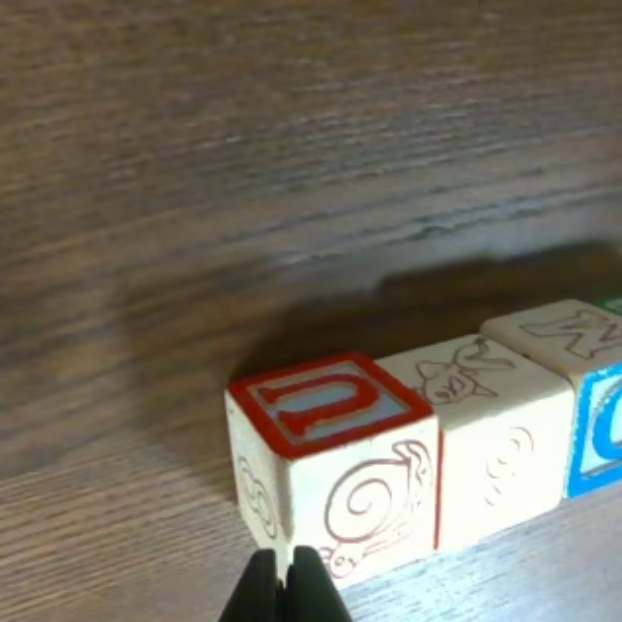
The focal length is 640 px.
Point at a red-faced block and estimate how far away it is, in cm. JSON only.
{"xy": [331, 426], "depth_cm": 10.8}
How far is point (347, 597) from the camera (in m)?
0.16
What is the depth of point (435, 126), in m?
0.12
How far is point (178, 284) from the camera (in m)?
0.11
